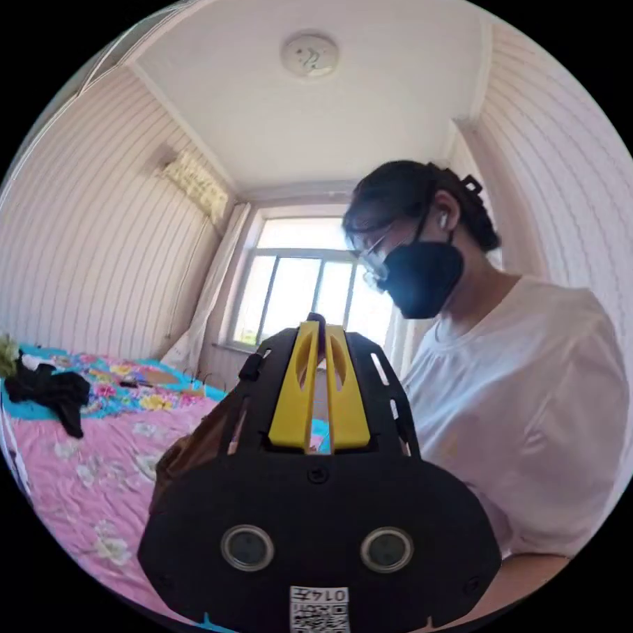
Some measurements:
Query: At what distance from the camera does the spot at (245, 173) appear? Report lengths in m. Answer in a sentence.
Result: The spot at (245, 173) appears at a camera distance of 2.17 m.
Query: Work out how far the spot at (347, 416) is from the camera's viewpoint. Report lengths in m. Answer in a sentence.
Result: The picture puts the spot at (347, 416) at a depth of 0.07 m.
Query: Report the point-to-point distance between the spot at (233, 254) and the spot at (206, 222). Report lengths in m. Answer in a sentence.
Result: The vector from the spot at (233, 254) to the spot at (206, 222) has a length of 0.58 m.
